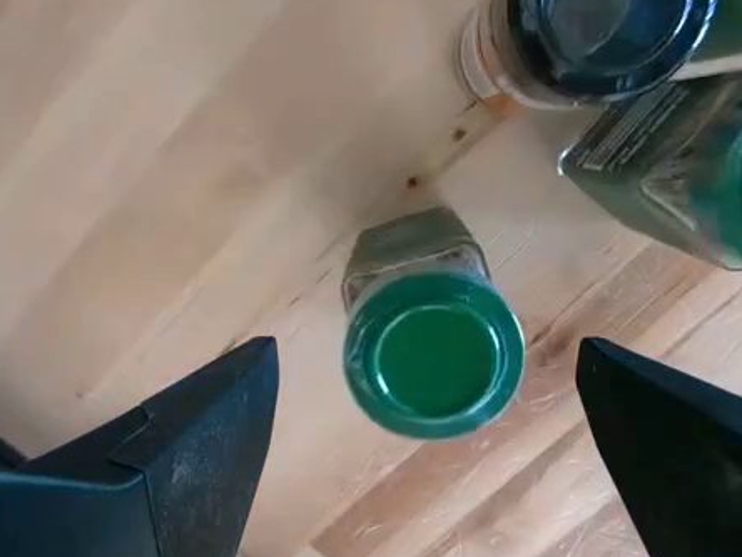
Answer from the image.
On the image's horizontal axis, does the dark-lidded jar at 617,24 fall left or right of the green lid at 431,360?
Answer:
right
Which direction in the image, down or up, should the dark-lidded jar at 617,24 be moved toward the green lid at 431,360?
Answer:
down
